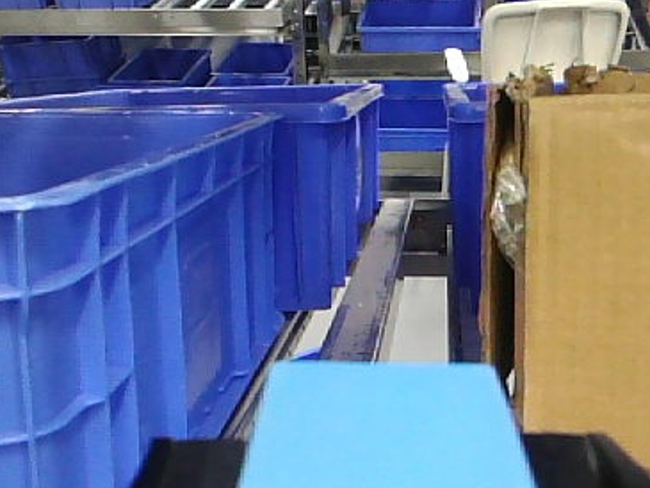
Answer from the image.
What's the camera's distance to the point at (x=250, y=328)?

59.3 centimeters

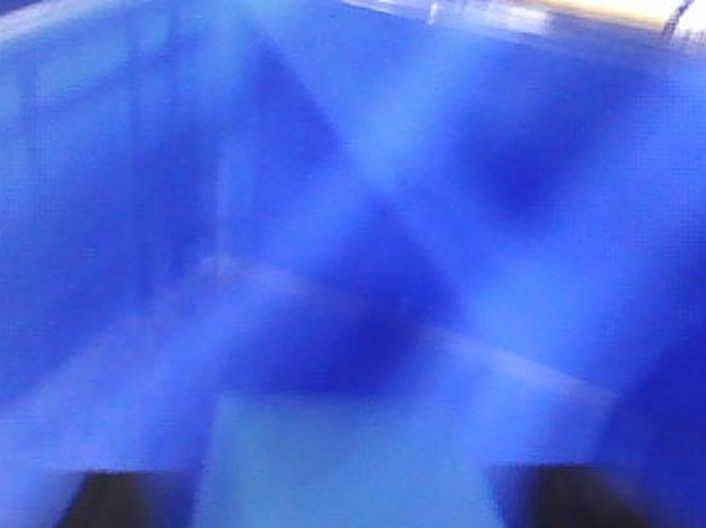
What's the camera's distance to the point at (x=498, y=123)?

41.0 centimeters

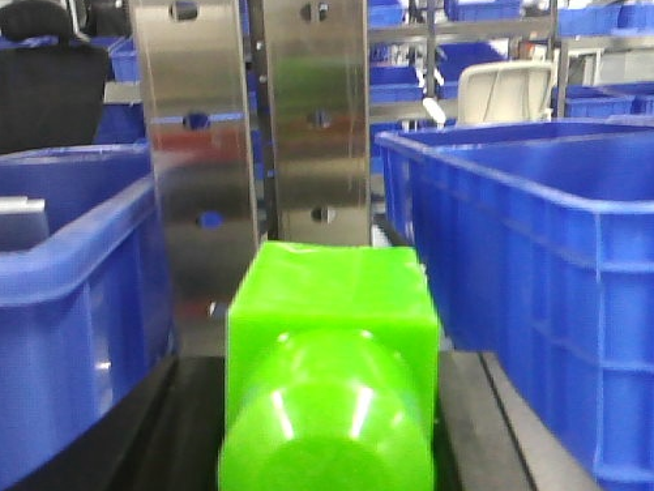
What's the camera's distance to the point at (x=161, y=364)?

11.3 centimeters

